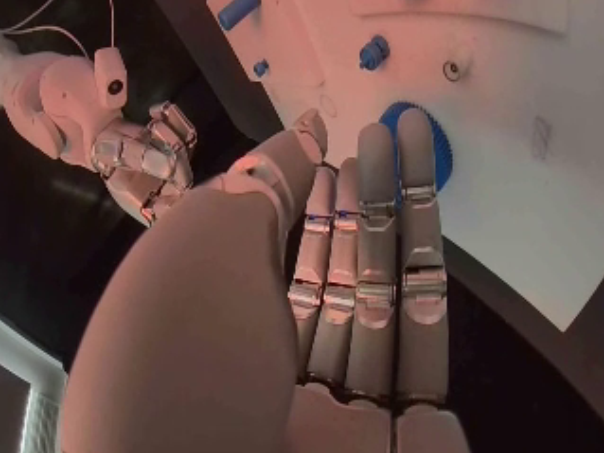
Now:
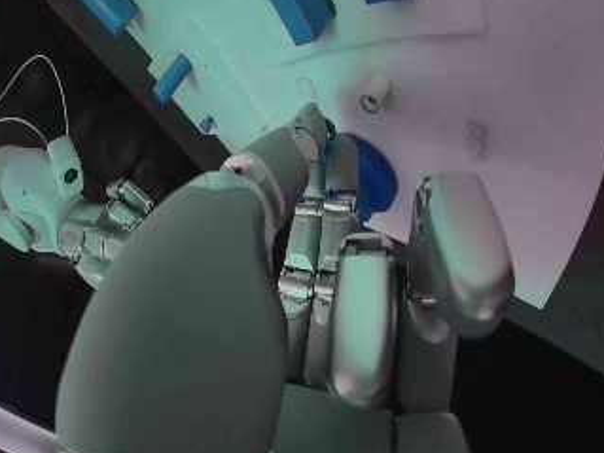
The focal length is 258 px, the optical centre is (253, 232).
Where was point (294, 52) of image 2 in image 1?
[381, 5]
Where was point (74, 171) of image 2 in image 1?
[120, 83]
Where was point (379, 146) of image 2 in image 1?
[442, 123]
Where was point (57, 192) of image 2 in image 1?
[99, 101]
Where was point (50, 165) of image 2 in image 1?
[93, 73]
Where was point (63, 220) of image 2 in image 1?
[100, 131]
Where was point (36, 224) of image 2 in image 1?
[71, 131]
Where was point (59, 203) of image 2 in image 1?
[98, 114]
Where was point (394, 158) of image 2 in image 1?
[456, 136]
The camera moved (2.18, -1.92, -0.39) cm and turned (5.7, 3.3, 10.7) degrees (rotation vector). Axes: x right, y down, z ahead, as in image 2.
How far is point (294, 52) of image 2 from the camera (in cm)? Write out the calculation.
Match in image 1: (381, 5)
Lens distortion: too large to triangulate
Depth by eye: about 12.5 cm
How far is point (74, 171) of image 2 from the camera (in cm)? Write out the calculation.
Match in image 1: (120, 83)
Lens distortion: too large to triangulate
Depth by eye: about 26.1 cm
